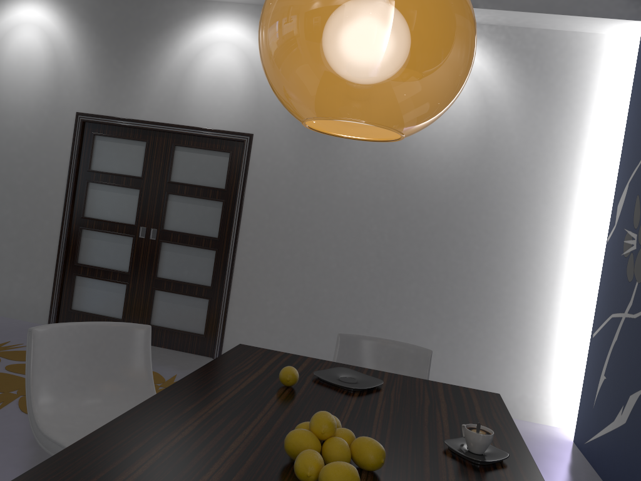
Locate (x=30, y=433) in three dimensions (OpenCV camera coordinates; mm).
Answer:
(-1577, 1049, 3017)

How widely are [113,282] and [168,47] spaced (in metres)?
2.23

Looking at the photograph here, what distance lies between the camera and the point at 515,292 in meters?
4.59

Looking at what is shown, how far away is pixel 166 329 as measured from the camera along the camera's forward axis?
5.14m

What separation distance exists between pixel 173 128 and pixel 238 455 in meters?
4.22

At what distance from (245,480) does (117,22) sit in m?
5.03

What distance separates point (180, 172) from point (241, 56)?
46.9 inches

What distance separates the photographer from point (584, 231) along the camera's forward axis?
4.49 m

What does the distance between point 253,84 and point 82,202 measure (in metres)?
1.98

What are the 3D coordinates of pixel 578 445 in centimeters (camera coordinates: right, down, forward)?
(191, 151, 410)

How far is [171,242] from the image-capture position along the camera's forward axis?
5.12 meters

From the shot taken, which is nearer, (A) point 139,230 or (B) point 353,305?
(B) point 353,305

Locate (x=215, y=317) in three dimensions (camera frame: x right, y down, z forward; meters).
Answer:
(-0.96, 0.70, 5.06)

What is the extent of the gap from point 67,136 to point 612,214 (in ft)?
15.7

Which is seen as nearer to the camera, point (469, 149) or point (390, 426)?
point (390, 426)

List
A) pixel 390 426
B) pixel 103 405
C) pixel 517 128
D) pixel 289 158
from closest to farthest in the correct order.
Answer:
pixel 390 426 → pixel 103 405 → pixel 517 128 → pixel 289 158

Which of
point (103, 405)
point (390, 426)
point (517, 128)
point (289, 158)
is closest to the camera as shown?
point (390, 426)

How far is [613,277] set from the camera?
393cm

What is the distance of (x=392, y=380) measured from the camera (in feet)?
7.32

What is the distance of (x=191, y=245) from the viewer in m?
5.09

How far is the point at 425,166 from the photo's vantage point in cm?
471

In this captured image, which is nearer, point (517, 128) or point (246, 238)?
point (517, 128)

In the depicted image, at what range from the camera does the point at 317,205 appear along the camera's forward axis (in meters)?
4.87
